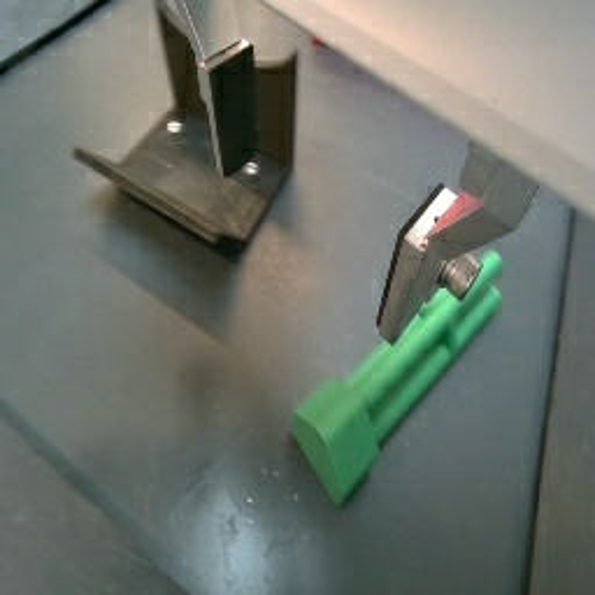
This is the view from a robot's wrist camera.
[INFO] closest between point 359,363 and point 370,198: point 359,363
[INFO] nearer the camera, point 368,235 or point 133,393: point 133,393
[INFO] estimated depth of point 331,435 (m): 0.167
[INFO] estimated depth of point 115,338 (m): 0.228
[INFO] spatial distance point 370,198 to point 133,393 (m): 0.200
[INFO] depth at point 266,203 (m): 0.273
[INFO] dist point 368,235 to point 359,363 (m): 0.081
